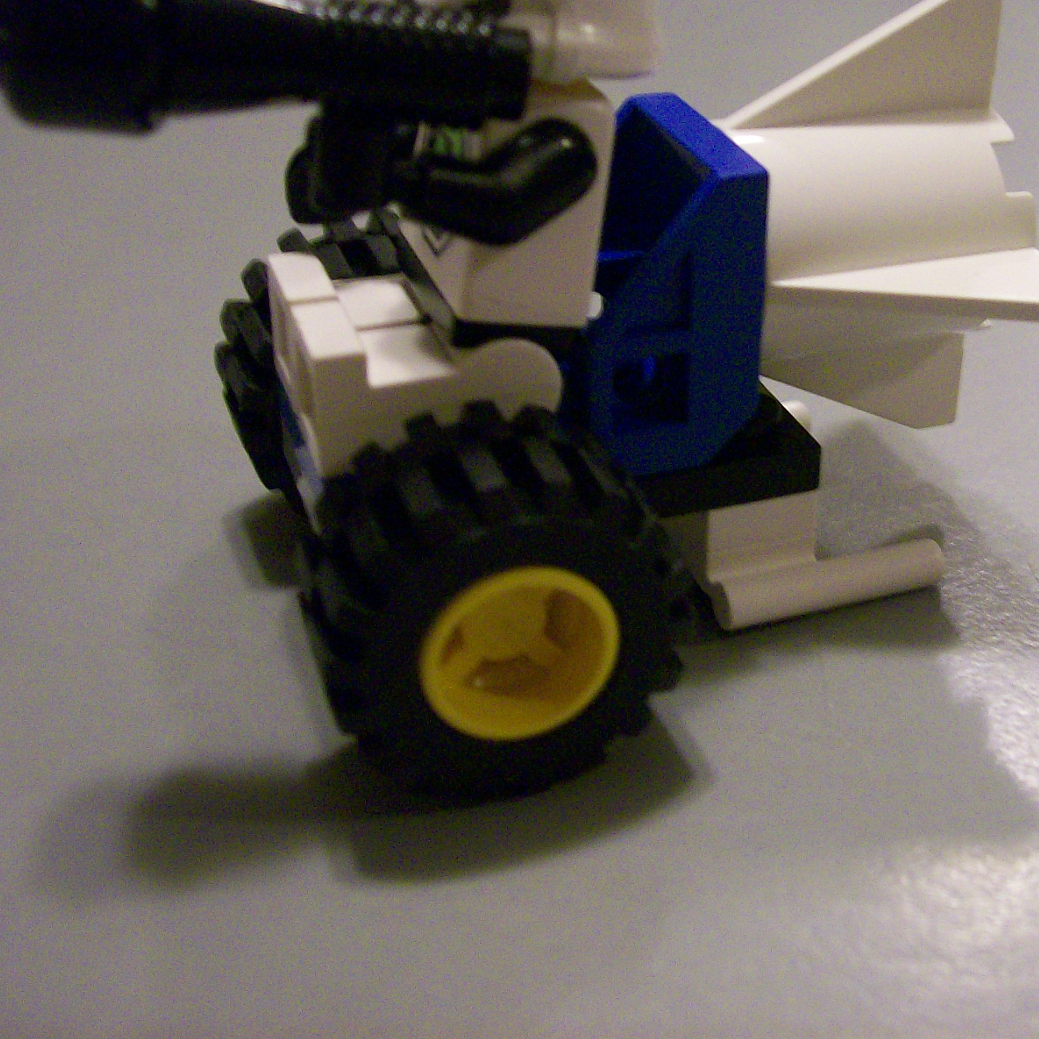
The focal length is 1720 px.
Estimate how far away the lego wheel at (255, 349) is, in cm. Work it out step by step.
Edge pixels: (377, 223), (270, 488)
True size ~ 2.1 cm
Size in the image = sqrt((377 - 270)**2 + (488 - 223)**2) = 286 px
Depth = focal length * true size / size in the image = 1720 * 2.1 / 286 = 12.6 cm
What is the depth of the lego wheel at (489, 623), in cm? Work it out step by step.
Edge pixels: (487, 402), (487, 798)
True size ~ 2.3 cm
Size in the image = 798 - 402 = 396 px
Depth = focal length * true size / size in the image = 1720 * 2.3 / 396 = 10.0 cm
